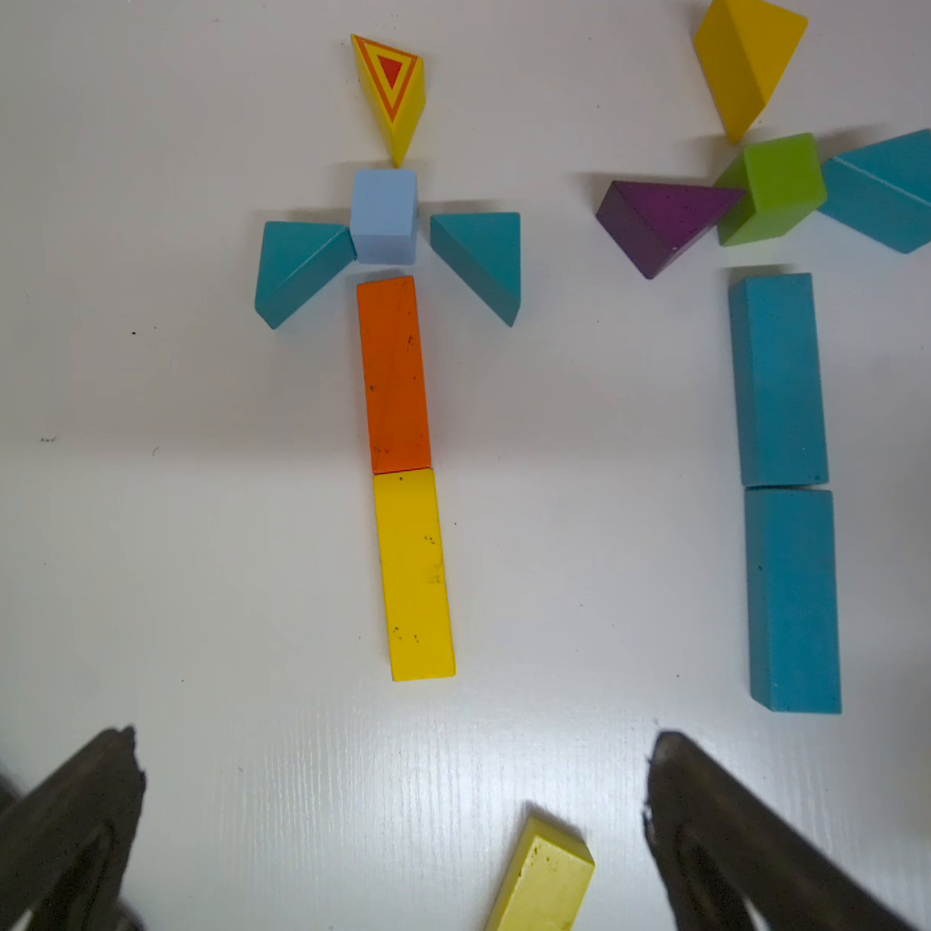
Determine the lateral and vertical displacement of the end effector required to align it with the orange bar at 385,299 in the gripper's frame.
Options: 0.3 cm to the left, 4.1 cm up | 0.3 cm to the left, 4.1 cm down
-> 0.3 cm to the left, 4.1 cm up
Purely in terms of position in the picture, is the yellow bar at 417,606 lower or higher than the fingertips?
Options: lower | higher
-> higher
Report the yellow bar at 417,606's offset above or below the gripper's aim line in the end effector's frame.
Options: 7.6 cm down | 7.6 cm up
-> 7.6 cm down
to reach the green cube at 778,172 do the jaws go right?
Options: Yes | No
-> Yes
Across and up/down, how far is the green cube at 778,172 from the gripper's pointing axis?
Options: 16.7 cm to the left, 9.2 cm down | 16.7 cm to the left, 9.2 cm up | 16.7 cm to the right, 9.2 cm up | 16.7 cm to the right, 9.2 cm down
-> 16.7 cm to the right, 9.2 cm up
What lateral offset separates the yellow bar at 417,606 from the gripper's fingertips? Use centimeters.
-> 1.1 cm to the right
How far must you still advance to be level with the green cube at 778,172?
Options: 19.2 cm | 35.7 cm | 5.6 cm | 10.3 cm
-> 19.2 cm
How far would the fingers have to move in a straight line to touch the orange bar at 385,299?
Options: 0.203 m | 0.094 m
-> 0.203 m
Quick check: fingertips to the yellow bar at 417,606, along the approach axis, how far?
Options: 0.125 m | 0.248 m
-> 0.125 m
